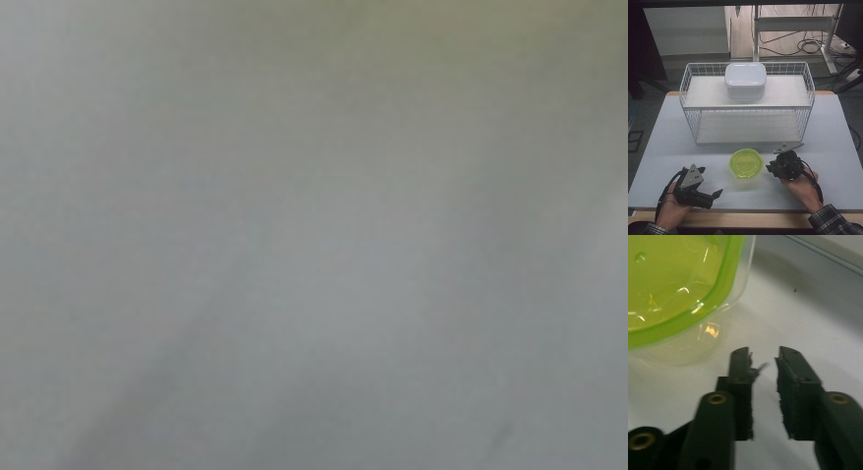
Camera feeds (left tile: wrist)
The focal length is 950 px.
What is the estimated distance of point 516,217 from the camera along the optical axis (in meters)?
0.16

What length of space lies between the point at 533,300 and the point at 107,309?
6.5cm

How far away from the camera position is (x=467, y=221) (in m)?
0.15

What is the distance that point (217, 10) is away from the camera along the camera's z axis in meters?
0.17

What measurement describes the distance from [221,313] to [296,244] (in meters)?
0.02

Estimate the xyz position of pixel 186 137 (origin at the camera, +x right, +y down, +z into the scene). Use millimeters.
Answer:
(-22, -17, 162)

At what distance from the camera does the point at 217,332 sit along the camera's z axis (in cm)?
14.5

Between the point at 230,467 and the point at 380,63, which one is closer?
the point at 230,467

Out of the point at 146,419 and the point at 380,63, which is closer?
the point at 146,419

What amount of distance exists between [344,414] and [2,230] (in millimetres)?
62

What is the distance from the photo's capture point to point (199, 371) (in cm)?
14.2

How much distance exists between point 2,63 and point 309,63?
0.06 metres

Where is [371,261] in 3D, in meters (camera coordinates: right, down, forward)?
(0.009, 0.004, 0.152)

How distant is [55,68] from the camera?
0.551ft

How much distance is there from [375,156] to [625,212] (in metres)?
0.04

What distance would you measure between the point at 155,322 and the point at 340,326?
0.092ft

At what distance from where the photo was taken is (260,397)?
14.1cm

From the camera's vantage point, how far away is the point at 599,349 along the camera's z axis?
14.5 centimetres

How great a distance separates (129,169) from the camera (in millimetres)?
158

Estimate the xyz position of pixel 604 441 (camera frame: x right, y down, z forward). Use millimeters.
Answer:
(40, 28, 139)
